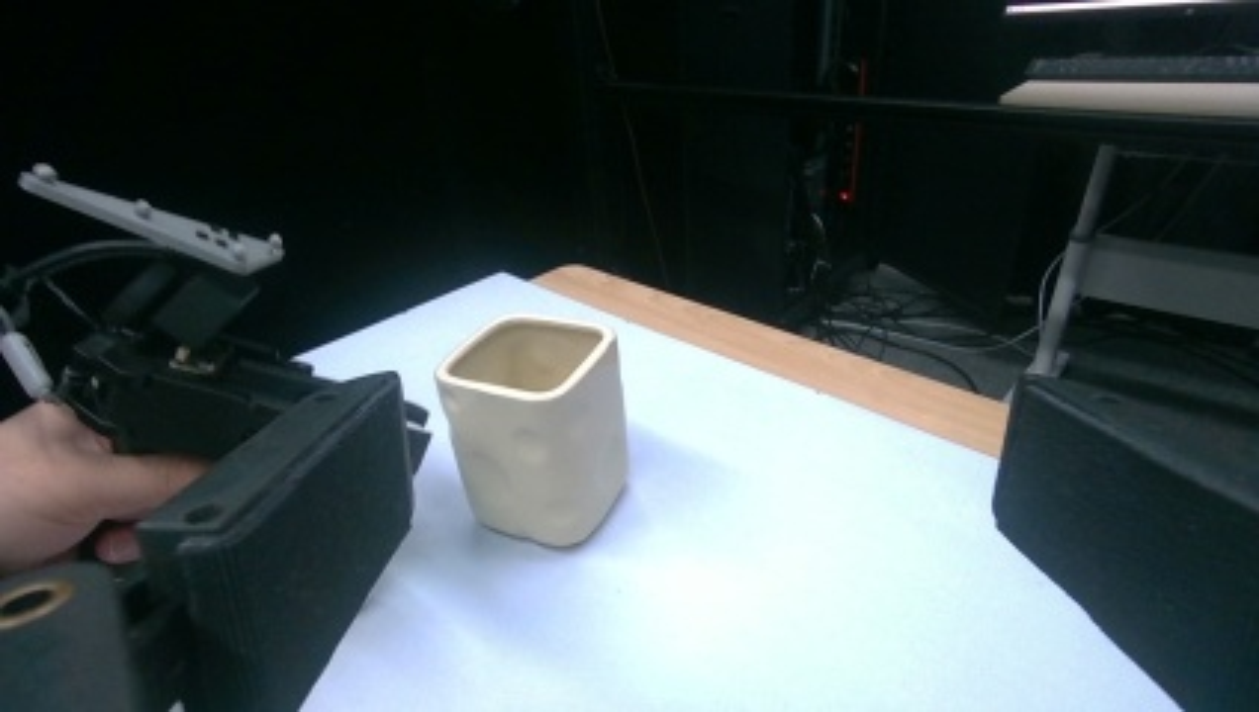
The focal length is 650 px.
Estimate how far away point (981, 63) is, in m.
1.65
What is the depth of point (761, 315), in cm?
183.1
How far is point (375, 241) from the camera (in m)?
1.38
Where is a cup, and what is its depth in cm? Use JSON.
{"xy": [538, 431], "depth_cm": 31.9}
